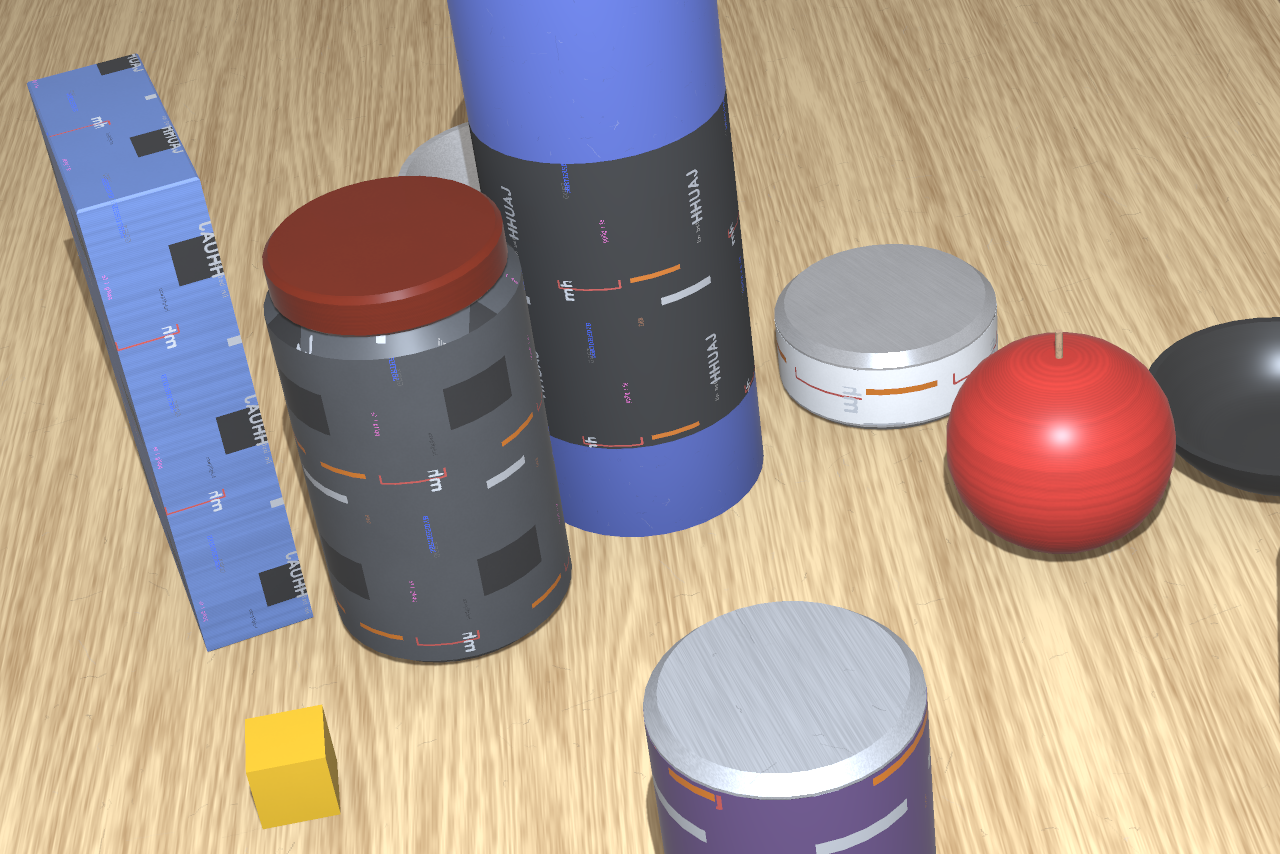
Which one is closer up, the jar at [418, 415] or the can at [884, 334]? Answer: The jar
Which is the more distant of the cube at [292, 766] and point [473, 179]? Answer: Point [473, 179]
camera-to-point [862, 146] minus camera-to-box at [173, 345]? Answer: 12.1 inches
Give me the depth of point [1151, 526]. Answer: 31.3 inches
